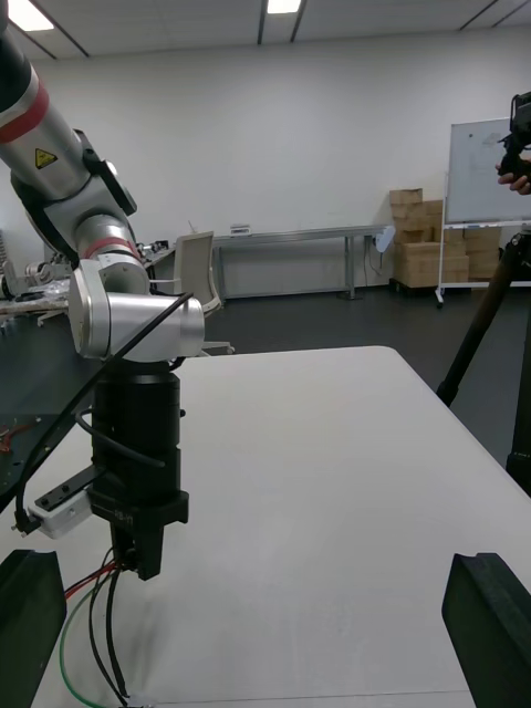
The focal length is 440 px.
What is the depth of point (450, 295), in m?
4.934
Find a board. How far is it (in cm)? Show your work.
Location: (472, 188)
Endpoints: (485, 121), (488, 223)
Size in pixels = sqrt((488 - 485)**2 + (223 - 121)**2) = 102 px
Physical size ~ 94.5 cm
Depth = focal length * physical size / size in pixels = 440 * 94.5 / 102 = 407.6 cm
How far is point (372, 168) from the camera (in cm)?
496.9
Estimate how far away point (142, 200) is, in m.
5.156
